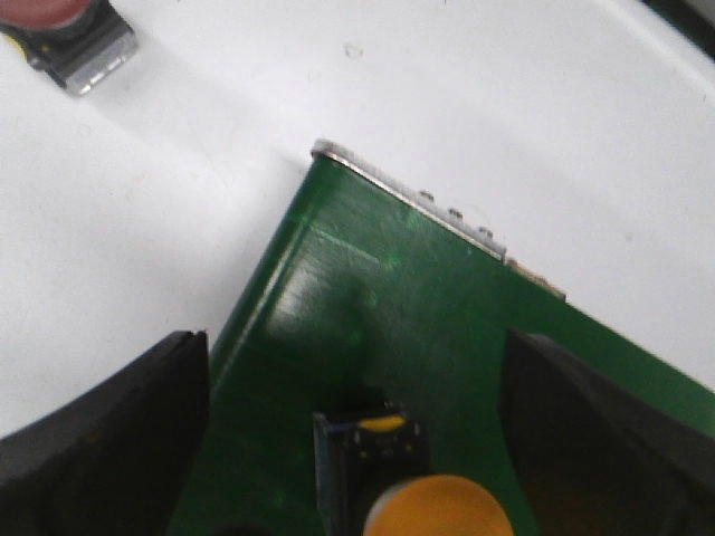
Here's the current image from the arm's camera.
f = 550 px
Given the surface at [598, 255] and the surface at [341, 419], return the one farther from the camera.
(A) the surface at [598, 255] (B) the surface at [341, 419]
A
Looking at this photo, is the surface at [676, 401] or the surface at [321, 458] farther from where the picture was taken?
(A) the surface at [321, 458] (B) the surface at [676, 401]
B
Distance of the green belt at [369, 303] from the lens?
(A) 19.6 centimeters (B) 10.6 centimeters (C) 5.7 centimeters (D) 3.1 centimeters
A
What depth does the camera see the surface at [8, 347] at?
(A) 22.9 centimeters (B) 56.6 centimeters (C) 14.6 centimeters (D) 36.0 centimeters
A
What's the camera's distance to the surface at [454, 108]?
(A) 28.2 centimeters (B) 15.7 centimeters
A
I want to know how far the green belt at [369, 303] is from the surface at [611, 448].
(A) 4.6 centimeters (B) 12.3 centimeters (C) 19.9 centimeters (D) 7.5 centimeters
B
